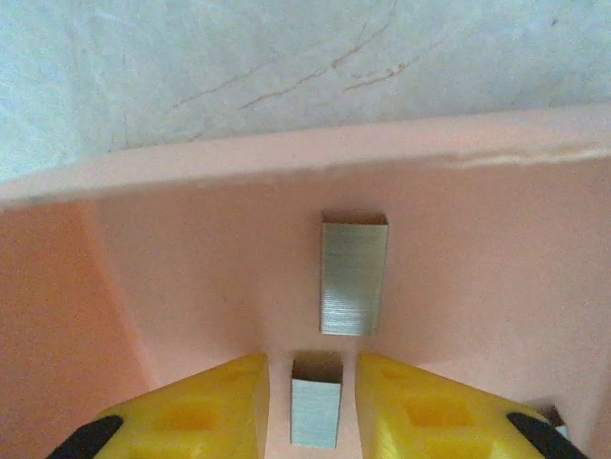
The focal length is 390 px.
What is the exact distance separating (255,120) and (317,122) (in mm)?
11

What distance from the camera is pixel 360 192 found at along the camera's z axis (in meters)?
0.08

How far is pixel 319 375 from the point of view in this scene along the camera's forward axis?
0.10 m

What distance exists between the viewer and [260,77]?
0.222 ft

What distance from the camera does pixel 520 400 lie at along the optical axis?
100 mm

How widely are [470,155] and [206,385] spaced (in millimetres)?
66

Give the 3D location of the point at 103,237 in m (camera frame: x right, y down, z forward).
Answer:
(-0.045, 0.002, 0.085)

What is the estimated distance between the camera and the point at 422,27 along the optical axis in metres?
0.06

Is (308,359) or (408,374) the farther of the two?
(308,359)

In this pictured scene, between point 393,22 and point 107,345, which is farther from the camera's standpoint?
point 107,345

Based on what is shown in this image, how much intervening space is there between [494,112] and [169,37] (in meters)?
0.06

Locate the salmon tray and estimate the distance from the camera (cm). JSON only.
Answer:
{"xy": [288, 163], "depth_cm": 7.4}

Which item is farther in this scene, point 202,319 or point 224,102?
point 202,319

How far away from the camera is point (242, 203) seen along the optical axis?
79 mm

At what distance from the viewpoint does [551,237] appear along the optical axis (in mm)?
78

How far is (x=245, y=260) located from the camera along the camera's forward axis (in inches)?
3.37

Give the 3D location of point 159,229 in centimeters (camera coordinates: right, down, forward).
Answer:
(-3.2, 0.0, 8.3)

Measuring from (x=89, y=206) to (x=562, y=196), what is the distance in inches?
3.78
